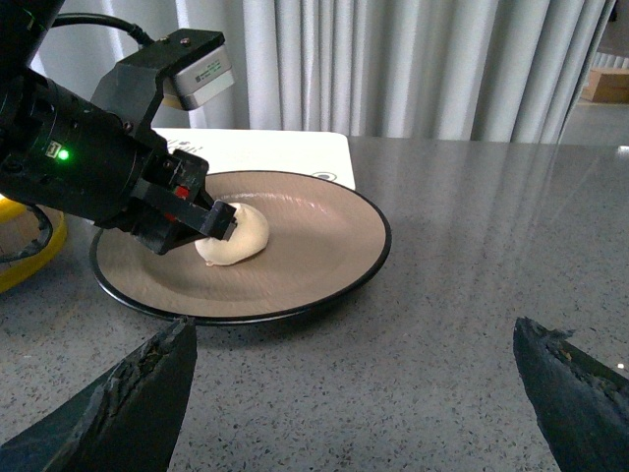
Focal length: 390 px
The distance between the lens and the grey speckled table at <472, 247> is 14.9 in.
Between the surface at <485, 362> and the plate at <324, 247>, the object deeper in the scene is the plate at <324, 247>.
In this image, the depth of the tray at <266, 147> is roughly 24.0 in.
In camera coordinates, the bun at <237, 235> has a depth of 11.2 in.
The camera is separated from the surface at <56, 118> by 7.4 in.
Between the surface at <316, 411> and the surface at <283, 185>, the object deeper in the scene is the surface at <283, 185>.
